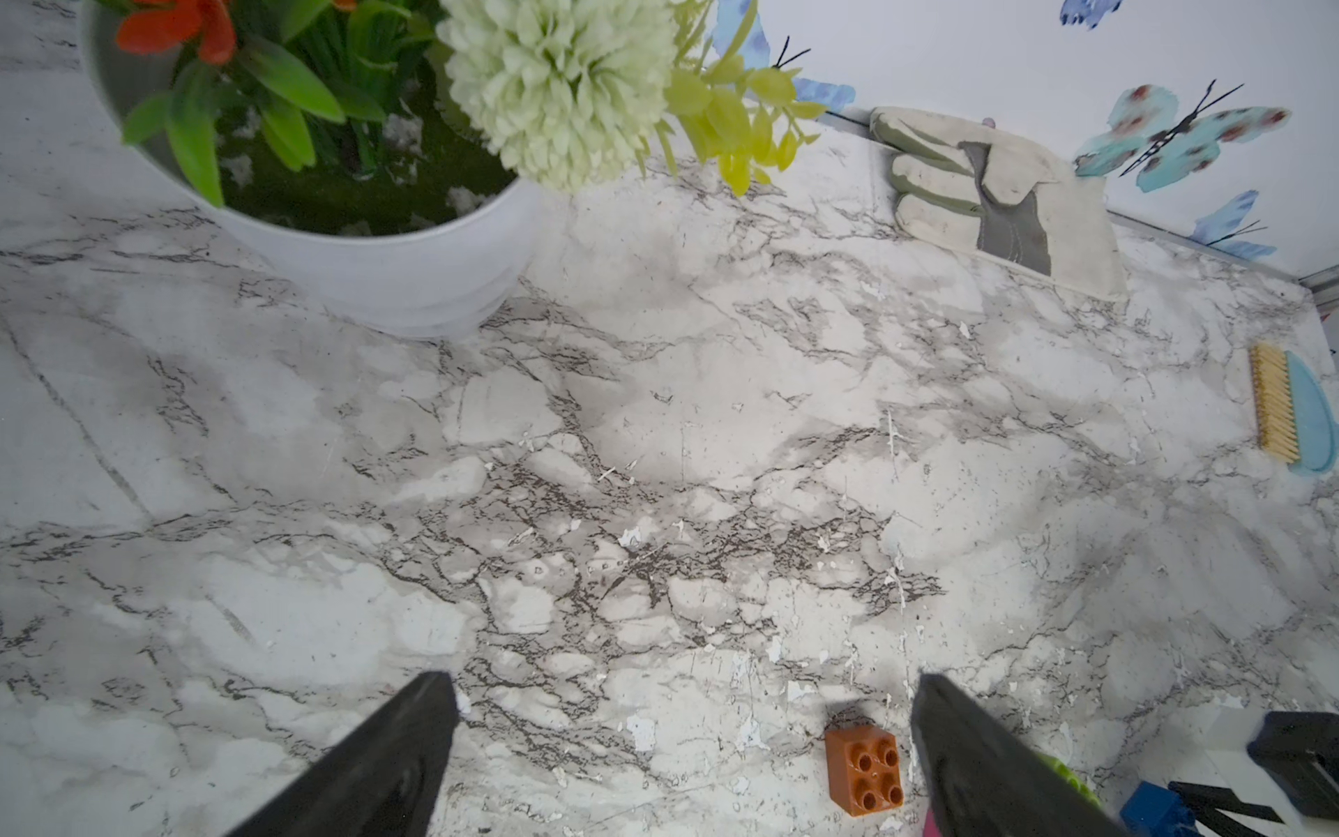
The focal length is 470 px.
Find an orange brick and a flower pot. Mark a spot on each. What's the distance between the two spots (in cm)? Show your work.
Orange brick: at (862, 759), depth ~ 24.8 cm
Flower pot: at (425, 283), depth ~ 16.8 cm
Difference in the image plane ~ 28.4 cm
Depth difference = 24.8 - 16.8 = 8.0 cm
Distance = sqrt(difference in the image plane**2 + depth difference**2) = sqrt(28.4**2 + 8.0**2) = 29.5 cm
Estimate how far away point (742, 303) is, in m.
0.312
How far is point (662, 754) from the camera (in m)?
0.238
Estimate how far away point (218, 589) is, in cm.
20.3
